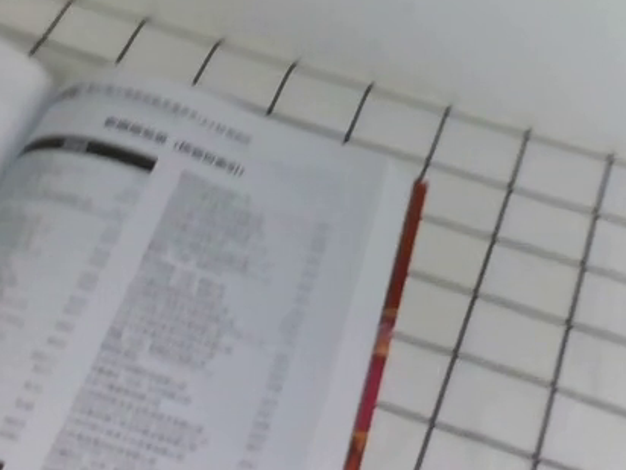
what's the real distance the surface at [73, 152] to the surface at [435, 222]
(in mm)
184 millimeters

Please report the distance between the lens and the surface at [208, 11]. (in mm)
528 millimeters

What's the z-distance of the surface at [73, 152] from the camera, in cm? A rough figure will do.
46 centimeters

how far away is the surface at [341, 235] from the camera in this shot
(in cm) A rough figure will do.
45 centimeters

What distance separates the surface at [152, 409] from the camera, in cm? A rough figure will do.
39 centimeters

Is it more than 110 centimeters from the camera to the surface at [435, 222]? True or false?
false

